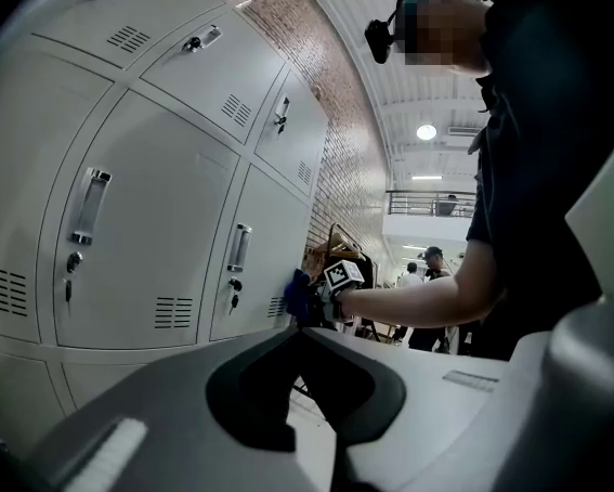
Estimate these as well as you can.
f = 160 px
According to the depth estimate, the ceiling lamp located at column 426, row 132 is 3.46m from the camera.
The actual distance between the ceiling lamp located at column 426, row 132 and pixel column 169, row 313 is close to 5.81m.
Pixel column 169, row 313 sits 0.23m from the camera.
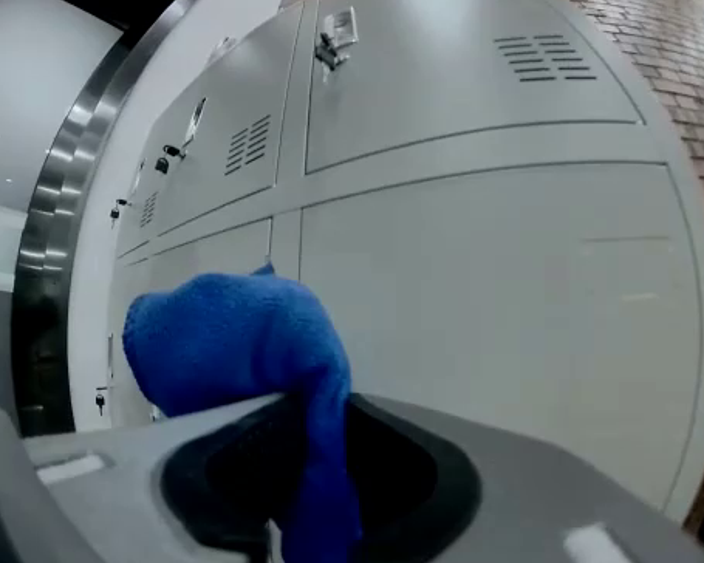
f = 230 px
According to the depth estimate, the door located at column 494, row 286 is 0.12m from the camera.
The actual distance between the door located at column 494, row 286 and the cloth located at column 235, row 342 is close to 0.13m.
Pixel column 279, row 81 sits 0.22m from the camera.
